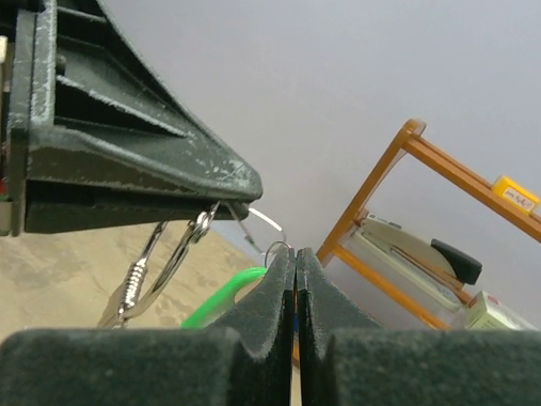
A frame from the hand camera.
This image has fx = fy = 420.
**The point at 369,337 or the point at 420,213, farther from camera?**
point at 420,213

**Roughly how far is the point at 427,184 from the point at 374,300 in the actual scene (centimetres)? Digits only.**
19.8

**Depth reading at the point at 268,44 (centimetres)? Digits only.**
61.4

